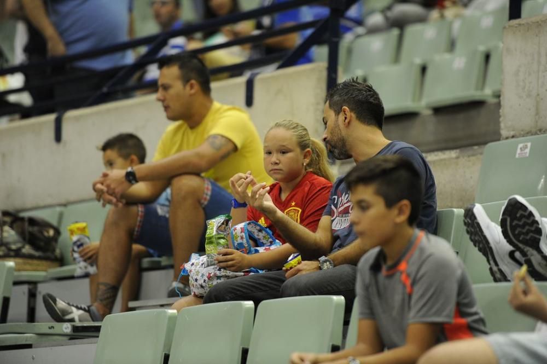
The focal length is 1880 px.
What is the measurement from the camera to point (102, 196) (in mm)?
8914

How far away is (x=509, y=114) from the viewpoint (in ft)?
28.6

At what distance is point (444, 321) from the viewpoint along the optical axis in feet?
14.3

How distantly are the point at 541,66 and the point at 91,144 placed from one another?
14.2ft

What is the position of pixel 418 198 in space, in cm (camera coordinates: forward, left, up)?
(464, -36, -4)

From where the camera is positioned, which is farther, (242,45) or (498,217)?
(242,45)

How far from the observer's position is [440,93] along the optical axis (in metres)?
11.7

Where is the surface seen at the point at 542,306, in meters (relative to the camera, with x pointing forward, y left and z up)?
(4.29, -0.61, -0.28)

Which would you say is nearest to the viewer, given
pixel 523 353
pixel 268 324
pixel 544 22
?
pixel 523 353

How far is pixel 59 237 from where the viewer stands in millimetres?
10711

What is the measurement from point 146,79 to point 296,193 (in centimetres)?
678

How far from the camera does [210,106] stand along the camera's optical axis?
9.59 metres

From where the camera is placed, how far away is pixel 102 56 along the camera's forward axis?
13031 mm

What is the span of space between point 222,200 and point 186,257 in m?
0.38

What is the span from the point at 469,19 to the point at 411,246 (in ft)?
29.2

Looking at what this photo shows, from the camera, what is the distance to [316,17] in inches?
528

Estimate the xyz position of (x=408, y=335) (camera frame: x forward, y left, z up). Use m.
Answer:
(4.42, -0.32, -0.36)

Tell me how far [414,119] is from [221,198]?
292 centimetres

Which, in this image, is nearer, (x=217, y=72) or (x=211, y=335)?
(x=211, y=335)

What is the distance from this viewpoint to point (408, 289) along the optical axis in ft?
14.7

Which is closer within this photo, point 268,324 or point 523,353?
point 523,353

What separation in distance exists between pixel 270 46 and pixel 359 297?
7.55 meters

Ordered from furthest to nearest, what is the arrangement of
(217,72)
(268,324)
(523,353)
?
(217,72)
(268,324)
(523,353)
